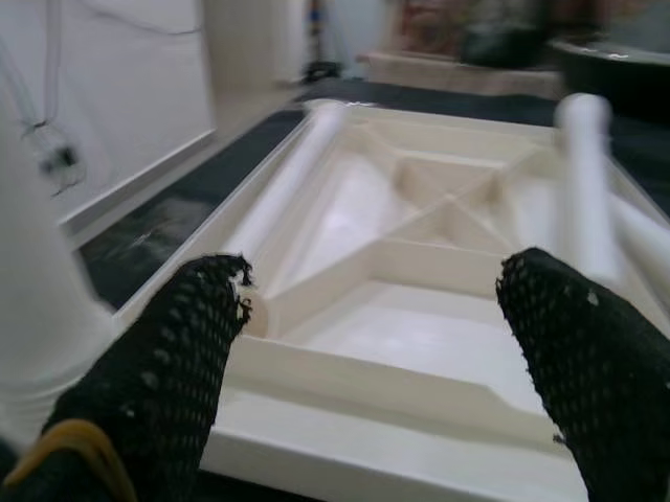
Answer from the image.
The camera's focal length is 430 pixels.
viewer distance to the point at (449,28):
96.4cm
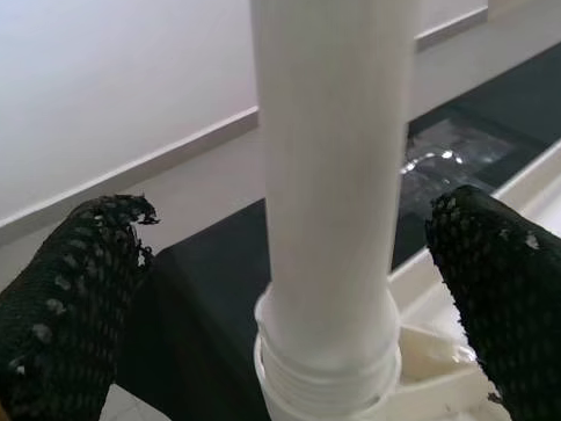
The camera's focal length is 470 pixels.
viewer distance to the point at (99,225):
8.1cm
